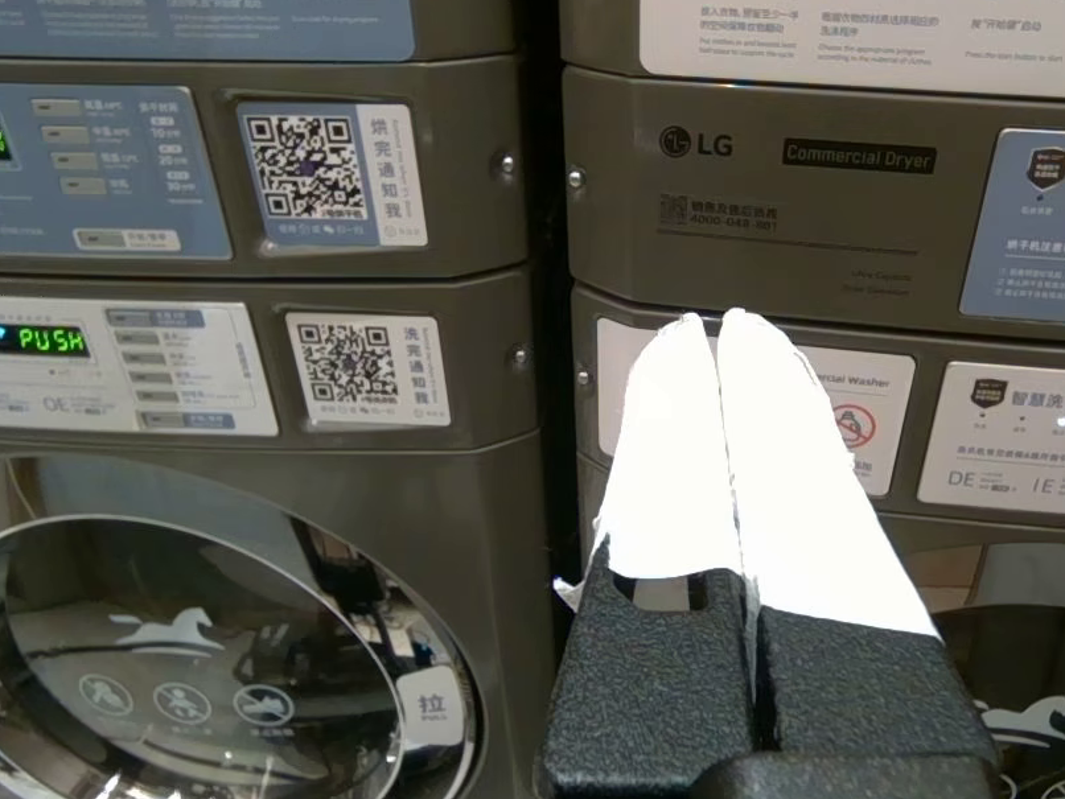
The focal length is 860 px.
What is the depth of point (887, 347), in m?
0.495
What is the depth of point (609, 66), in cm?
44.8
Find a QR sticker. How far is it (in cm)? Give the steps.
Position in the image: (307, 164)
Edges: (254, 167), (361, 167)
Apparent size = 361 − 254 = 107 px
Real size ≈ 6.4 cm
Distance from the camera = focal length × real size ÷ apparent size = 860 × 6.4 ÷ 107 = 51.4 cm
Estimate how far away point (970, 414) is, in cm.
50.8
